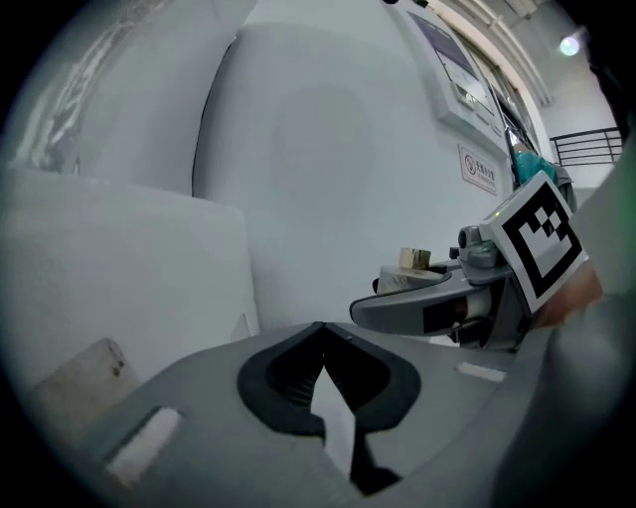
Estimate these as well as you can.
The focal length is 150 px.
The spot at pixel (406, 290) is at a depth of 10.1 cm.
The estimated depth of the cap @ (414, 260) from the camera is 12.5 cm.
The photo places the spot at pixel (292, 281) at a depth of 26.5 cm.
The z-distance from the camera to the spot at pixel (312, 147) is 23.7 cm.
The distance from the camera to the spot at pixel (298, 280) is 26.7 cm.
